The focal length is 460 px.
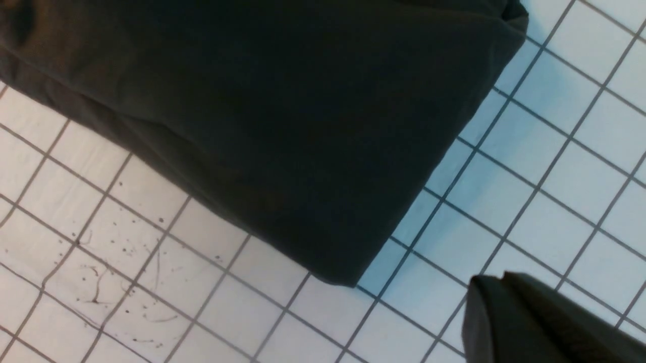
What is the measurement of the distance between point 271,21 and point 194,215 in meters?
0.14

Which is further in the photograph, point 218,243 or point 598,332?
point 218,243

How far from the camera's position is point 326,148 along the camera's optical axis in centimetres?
26.7

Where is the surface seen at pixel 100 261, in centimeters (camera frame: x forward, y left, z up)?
(31.5, 15.2, -5.2)

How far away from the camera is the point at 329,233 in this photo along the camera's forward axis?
0.887 ft

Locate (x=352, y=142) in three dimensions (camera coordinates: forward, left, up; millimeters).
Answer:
(267, -17, 25)

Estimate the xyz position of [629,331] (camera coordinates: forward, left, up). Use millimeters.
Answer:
(304, -204, -97)

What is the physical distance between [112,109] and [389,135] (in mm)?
171

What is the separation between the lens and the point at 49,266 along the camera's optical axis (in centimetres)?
31.6

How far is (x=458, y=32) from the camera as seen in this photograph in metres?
0.26

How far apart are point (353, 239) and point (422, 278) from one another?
0.07 m

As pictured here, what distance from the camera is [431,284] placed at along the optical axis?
0.31m

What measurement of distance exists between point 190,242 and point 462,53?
21.1 cm

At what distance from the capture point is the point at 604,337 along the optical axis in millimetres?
87

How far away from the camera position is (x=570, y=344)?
88 millimetres

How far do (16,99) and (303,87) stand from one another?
0.673 ft

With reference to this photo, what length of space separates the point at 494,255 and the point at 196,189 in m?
0.20

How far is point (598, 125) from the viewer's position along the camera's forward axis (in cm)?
30.2

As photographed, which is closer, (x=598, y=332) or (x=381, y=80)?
(x=598, y=332)

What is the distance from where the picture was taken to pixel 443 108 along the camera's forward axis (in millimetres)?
265
